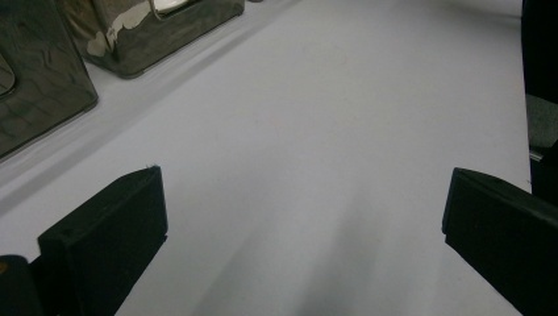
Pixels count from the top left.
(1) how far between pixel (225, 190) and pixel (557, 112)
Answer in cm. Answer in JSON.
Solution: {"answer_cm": 159.4}
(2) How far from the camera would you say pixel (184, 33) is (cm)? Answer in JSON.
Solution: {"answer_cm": 22.6}
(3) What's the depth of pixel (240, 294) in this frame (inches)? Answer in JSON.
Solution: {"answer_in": 4.7}
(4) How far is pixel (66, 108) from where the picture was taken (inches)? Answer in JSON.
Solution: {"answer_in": 6.6}
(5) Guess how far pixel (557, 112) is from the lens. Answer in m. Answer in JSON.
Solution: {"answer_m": 1.185}
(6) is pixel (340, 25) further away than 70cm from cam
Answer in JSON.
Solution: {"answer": false}
